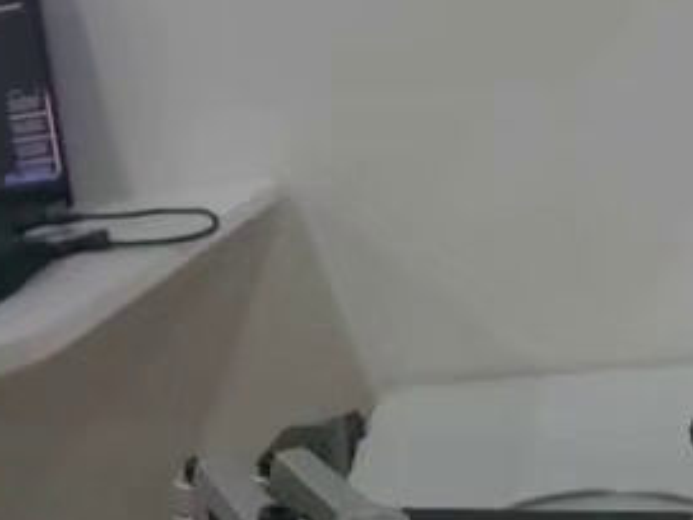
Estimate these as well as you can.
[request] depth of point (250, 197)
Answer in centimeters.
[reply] Point (250, 197) sits about 70.8 cm away.
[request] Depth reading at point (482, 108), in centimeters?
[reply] Looks like 67.7 cm.
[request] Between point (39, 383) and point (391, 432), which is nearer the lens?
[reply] The nearer one is point (391, 432).
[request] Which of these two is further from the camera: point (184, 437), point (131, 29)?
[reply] That would be point (184, 437).
